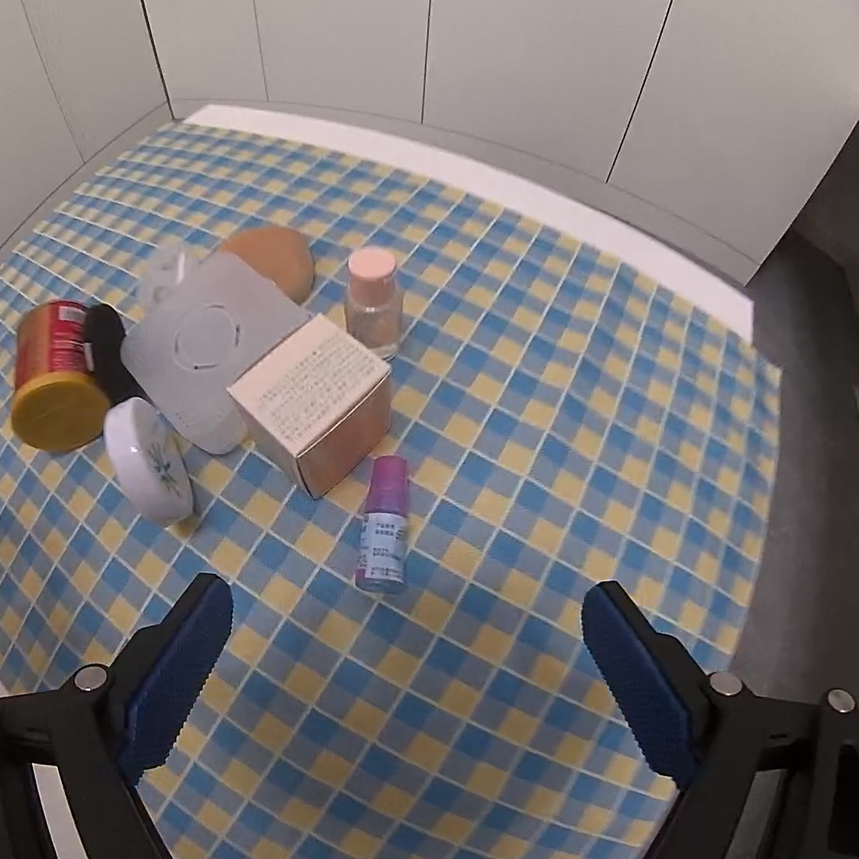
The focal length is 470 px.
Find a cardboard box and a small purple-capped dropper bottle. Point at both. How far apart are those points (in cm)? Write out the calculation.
Cardboard box: at (313, 403), depth ≈ 16.9 cm
Small purple-capped dropper bottle: at (385, 513), depth ≈ 18.8 cm
Offset in the image plane ≈ 4.9 cm
Depth offset = 18.8 − 16.9 = 1.9 cm
Distance = √(offset in the image plane² + depth offset²) = √(4.9² + 1.9²) = 5.3 cm
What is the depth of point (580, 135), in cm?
81.0
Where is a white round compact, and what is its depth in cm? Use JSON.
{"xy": [152, 475], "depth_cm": 15.9}
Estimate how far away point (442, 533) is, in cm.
20.3
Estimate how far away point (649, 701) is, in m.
0.07
